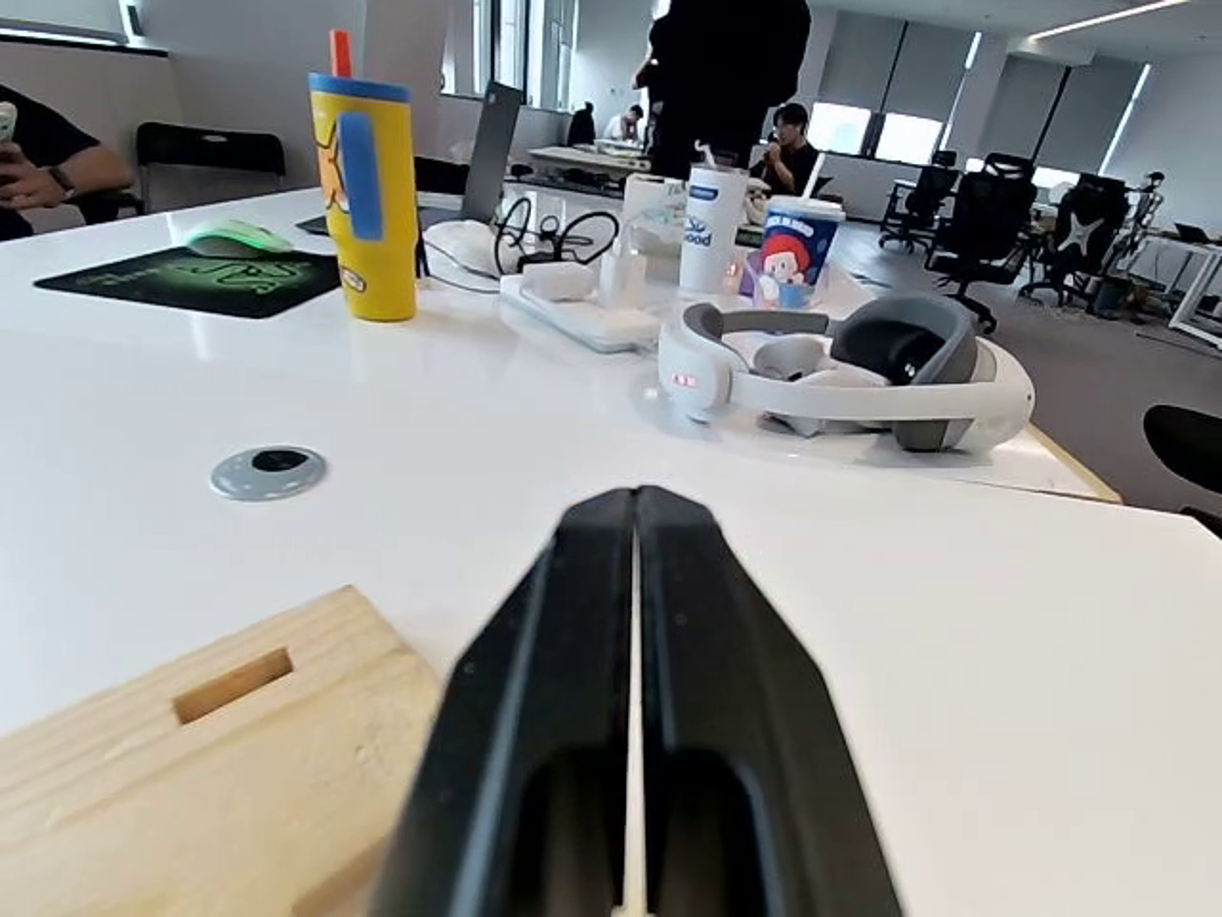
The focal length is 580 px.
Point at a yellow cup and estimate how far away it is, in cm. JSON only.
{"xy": [363, 119], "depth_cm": 49.7}
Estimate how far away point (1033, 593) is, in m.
0.327
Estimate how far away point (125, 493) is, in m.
0.305
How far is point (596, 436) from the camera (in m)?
0.434
